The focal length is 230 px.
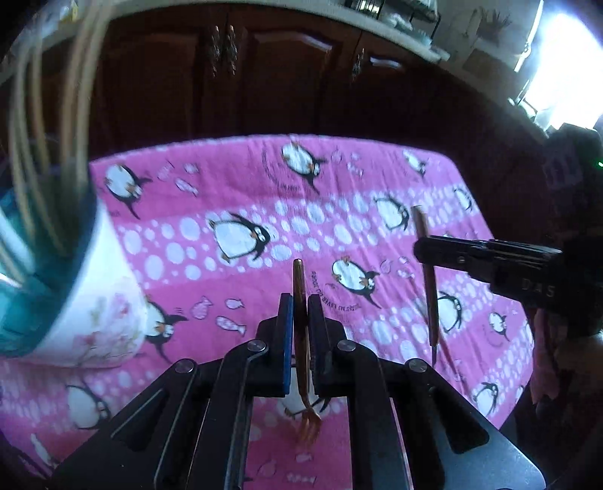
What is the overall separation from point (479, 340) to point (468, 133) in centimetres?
78.0

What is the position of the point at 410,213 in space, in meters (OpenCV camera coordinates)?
(0.154, -0.045, 0.291)

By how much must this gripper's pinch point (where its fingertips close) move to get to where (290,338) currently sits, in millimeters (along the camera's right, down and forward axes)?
(-3, 1, -45)

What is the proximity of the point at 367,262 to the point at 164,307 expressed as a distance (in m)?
0.20

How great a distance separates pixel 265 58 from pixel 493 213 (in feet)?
2.88

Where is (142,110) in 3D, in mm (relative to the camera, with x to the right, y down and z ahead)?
(-431, -378, 453)

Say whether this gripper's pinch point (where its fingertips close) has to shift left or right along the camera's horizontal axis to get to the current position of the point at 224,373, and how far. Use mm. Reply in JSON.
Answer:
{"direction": "left", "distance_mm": 24}

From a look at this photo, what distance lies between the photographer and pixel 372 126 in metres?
0.82

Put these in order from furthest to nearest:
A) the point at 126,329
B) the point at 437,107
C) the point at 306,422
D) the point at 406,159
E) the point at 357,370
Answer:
the point at 437,107, the point at 406,159, the point at 306,422, the point at 126,329, the point at 357,370

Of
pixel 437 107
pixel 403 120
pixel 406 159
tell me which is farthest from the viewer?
pixel 403 120

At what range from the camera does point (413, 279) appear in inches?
9.49

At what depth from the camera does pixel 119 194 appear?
176mm

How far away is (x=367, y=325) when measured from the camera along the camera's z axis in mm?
199

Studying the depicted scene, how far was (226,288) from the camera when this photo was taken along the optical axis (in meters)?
0.19

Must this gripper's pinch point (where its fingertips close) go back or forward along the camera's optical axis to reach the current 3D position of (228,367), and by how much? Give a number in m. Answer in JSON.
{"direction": "back", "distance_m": 0.063}

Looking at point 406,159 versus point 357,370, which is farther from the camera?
point 406,159

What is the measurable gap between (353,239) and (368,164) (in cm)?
10.7

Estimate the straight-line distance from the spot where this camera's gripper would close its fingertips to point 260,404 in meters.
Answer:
0.09

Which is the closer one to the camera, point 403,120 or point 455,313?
point 455,313

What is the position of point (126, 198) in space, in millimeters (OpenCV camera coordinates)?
(-170, -48, 180)

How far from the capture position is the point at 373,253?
0.815 ft

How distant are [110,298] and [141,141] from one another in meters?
0.67

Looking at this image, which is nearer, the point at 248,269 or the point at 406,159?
the point at 248,269

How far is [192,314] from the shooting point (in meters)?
0.17

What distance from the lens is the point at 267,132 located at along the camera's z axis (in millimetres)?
703

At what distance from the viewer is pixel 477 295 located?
24.8 centimetres

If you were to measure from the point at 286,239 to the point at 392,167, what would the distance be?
0.620 ft
